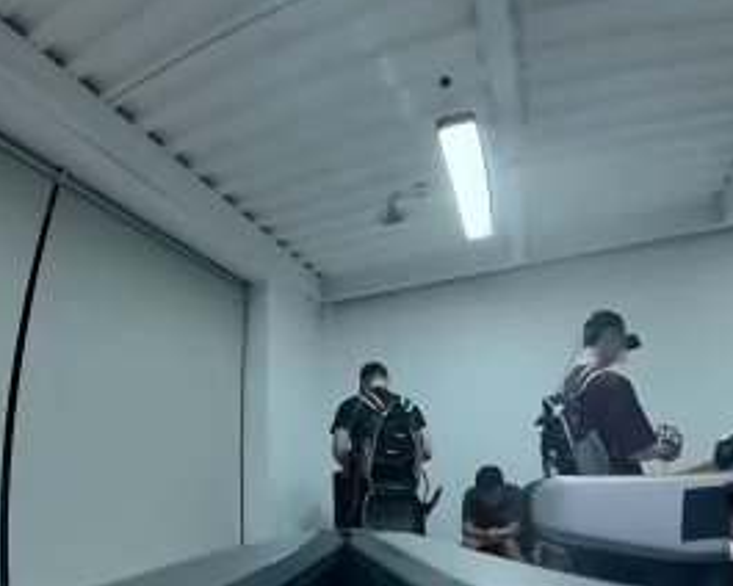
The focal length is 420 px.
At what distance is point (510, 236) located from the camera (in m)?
3.229

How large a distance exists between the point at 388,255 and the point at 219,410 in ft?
6.606

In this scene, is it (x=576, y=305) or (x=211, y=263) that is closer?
(x=211, y=263)

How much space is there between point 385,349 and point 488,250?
1296 millimetres

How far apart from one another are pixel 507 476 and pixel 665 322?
1.849 metres

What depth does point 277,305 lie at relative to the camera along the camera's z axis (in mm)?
3404

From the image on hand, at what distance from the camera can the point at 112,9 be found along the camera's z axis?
146.0 centimetres

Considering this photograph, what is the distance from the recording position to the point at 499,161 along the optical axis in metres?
2.413

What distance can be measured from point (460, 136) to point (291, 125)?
38.37 inches

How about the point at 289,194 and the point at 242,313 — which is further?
the point at 242,313

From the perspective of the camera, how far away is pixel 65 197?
1.884 m

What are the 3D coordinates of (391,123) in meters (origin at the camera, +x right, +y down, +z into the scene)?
(0.149, -0.981, 2.347)

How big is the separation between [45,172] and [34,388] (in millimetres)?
1092

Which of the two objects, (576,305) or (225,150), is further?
(576,305)

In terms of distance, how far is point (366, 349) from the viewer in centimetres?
388.8

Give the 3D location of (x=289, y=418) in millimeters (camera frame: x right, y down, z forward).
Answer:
(-609, 996, 3179)

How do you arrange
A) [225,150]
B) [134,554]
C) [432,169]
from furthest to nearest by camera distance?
[432,169]
[225,150]
[134,554]

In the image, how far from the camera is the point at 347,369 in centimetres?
387.5

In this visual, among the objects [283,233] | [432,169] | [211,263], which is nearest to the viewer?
[432,169]

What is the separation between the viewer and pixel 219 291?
10.009ft

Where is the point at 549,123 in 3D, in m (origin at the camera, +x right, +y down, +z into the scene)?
(1.105, -1.035, 2.381)

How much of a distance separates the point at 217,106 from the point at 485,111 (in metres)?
1.475

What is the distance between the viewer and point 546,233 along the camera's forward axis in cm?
359.2
